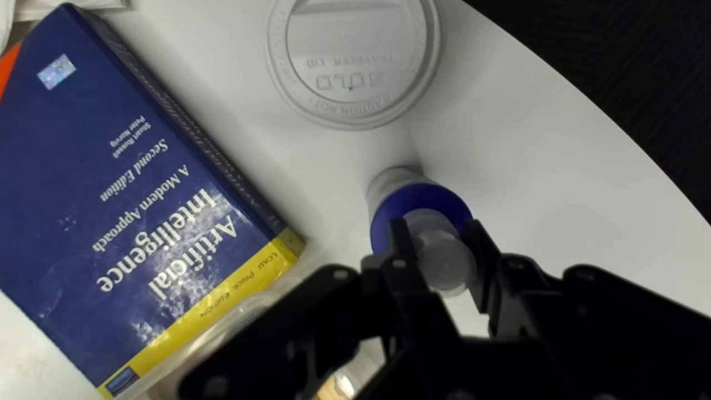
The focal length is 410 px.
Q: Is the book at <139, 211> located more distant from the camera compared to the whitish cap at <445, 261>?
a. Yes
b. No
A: a.
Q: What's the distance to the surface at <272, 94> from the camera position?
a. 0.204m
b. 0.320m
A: b.
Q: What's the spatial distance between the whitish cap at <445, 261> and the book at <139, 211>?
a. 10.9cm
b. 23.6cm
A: b.
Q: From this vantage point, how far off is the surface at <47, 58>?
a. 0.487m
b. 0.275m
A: b.
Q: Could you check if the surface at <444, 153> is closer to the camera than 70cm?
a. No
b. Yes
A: b.
